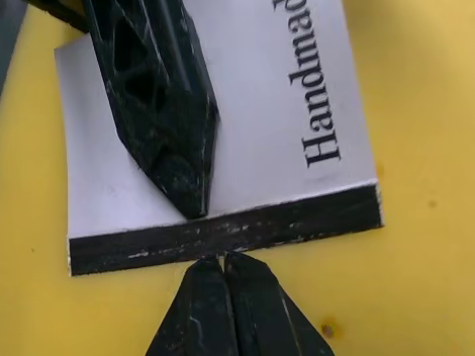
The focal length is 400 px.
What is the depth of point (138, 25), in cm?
9.5
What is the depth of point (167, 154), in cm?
9.8
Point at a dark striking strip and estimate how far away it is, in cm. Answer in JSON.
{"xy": [353, 210], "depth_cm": 9.3}
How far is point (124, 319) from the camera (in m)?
0.100
